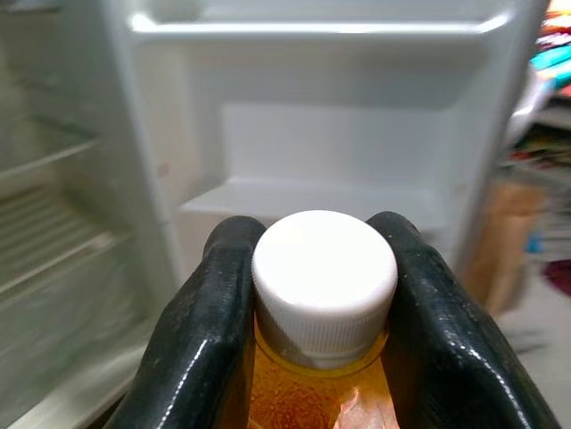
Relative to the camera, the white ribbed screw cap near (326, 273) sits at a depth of 67 mm.
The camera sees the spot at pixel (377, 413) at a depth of 79 mm.
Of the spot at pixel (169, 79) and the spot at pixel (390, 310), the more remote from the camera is the spot at pixel (169, 79).
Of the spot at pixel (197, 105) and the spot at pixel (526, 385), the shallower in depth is the spot at pixel (526, 385).
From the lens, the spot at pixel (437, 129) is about 389 mm away.
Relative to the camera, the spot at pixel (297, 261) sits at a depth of 70 mm.
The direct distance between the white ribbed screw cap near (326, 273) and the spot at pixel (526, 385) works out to 36 mm.
